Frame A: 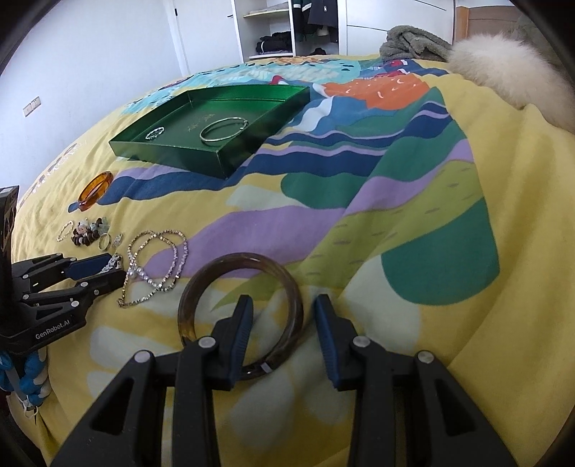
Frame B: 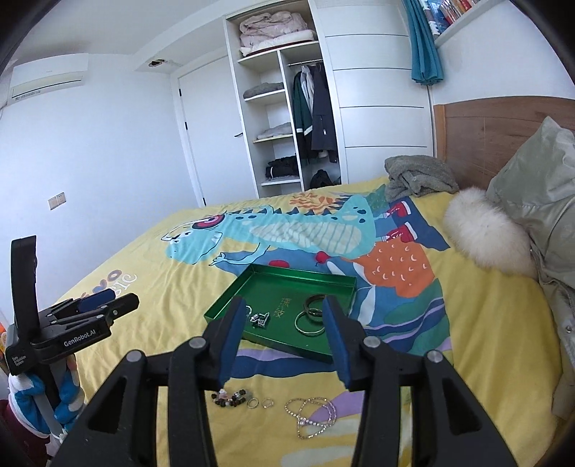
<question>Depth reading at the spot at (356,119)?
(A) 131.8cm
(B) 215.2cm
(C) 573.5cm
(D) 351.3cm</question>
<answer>A</answer>
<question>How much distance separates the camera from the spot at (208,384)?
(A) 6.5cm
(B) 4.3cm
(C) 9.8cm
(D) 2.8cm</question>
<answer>A</answer>
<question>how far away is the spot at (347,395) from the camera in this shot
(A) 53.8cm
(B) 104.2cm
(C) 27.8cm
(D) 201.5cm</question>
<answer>C</answer>
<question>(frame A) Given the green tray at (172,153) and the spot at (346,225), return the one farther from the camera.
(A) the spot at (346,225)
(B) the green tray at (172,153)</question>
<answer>B</answer>
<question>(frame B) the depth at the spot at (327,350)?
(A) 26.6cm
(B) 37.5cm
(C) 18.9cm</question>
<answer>B</answer>
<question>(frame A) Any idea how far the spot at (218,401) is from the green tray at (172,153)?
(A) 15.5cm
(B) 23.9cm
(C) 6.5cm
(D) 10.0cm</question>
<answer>B</answer>
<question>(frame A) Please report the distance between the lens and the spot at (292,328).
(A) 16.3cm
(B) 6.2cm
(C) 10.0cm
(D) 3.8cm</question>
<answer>C</answer>
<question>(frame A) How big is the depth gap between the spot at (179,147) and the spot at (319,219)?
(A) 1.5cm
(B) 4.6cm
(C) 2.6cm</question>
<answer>B</answer>
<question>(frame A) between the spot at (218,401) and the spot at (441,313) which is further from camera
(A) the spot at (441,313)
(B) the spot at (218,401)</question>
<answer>B</answer>
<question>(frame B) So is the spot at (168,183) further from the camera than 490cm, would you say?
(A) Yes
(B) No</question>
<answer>B</answer>
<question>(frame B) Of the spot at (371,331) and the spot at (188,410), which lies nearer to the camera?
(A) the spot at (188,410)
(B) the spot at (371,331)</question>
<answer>A</answer>
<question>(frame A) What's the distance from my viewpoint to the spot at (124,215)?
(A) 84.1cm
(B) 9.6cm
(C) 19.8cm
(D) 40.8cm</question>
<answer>C</answer>
